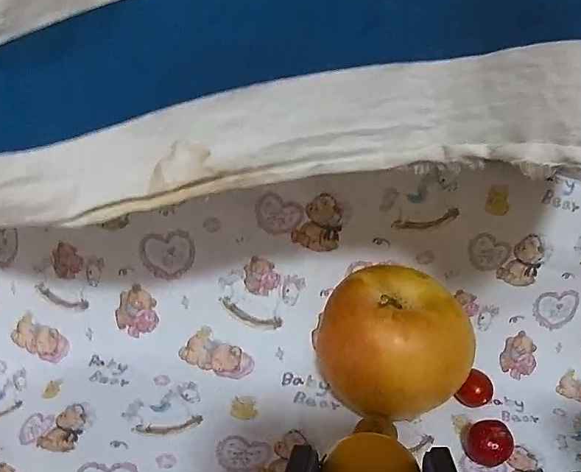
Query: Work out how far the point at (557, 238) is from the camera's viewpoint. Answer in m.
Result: 0.256 meters
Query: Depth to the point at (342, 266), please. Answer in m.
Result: 0.280 meters
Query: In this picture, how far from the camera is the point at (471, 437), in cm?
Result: 21.3 centimeters
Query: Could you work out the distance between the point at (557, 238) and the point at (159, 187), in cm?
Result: 23.5 centimeters
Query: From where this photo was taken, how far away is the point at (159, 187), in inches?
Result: 7.8 inches
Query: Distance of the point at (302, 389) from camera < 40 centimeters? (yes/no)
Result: yes
